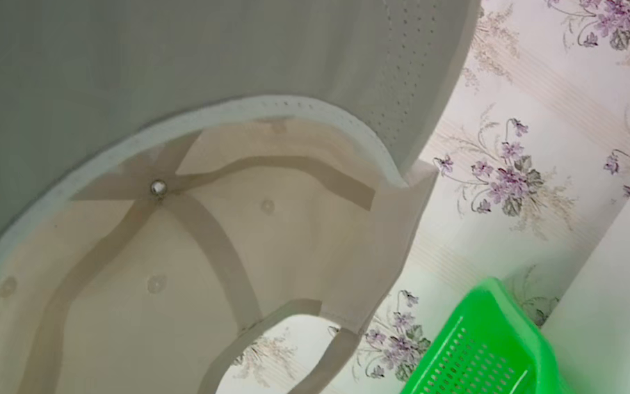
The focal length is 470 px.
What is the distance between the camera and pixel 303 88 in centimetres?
13.6

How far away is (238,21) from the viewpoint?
0.375 feet

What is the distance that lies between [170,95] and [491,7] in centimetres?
48.3

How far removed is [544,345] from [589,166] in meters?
0.30

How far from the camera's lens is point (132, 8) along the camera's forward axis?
0.10 m

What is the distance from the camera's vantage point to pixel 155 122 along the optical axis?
11.9cm

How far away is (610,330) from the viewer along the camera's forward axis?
0.37m

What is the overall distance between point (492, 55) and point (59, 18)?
49.3 centimetres

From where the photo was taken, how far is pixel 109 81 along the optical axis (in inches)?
4.29

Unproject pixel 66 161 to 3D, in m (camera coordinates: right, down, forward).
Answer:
(-0.049, -0.007, 0.114)

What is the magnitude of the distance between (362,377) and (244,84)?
52.8 centimetres

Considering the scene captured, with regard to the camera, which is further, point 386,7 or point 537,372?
point 537,372

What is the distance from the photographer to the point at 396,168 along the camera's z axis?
0.18 m

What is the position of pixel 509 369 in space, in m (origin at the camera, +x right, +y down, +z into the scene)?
(0.206, 0.173, 0.466)

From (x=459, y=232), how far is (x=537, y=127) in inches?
5.86

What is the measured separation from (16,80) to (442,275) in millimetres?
507

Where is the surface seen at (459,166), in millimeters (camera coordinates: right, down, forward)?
(172, -35, 531)

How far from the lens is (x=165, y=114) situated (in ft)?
0.39

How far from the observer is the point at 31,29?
0.10 meters
